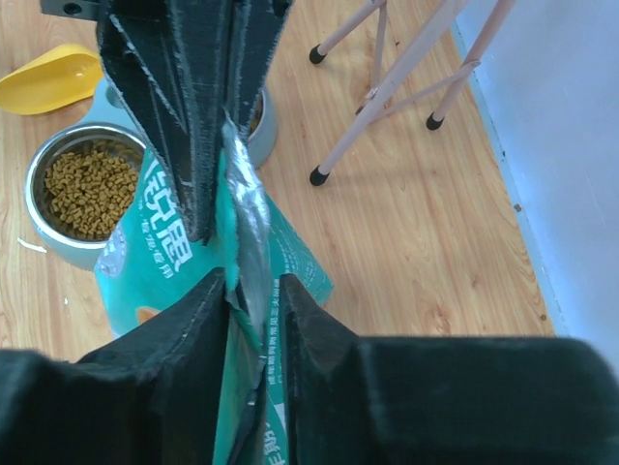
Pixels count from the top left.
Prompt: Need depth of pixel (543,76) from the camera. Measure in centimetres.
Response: Pixel (543,76) sits about 53.7 cm away.

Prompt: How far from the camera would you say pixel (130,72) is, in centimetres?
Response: Around 15.0 cm.

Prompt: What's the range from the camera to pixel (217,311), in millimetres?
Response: I'd say 115 mm.

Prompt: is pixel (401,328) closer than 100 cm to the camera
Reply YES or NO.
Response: YES

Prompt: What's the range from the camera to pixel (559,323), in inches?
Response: About 22.4 in from the camera.

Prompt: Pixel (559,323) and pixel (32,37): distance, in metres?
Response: approx 0.753 m

